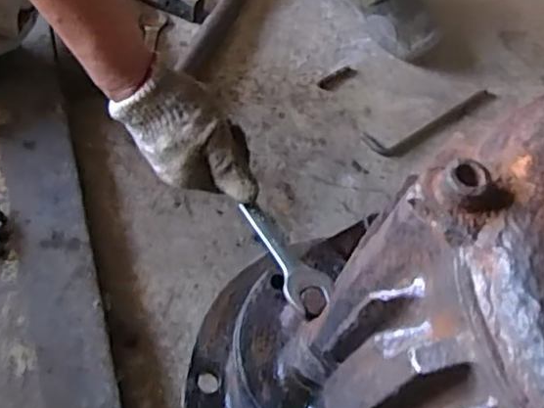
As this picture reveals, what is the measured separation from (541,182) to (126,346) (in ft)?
1.675

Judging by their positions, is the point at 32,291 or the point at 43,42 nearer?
the point at 32,291

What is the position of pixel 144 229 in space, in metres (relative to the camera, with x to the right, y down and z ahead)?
(-0.146, 0.029, 0.725)

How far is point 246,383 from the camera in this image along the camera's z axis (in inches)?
17.70

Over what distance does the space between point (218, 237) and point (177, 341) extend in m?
0.126

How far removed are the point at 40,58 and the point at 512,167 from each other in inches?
26.86

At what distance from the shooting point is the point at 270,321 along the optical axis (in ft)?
1.542

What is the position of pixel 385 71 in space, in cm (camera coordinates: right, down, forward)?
(15.4, -18.2, 89.1)

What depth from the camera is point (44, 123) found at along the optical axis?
734 mm

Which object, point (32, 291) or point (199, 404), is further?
point (32, 291)

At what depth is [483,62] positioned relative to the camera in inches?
36.44

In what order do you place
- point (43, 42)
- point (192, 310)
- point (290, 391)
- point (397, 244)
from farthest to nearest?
point (43, 42) > point (192, 310) > point (290, 391) > point (397, 244)

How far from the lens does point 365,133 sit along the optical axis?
0.838 metres

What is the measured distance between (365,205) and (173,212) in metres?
0.230

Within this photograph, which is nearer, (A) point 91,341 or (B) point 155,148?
(B) point 155,148

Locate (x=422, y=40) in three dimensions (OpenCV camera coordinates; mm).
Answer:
(201, -222, 880)

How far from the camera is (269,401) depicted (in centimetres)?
44.5

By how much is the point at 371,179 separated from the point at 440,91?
0.183 metres

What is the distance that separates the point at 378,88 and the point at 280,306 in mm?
484

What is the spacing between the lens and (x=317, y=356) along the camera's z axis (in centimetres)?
40.0

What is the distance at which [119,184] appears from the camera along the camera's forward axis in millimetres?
750

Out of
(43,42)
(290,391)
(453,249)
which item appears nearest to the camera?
(453,249)

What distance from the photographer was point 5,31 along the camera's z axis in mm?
682
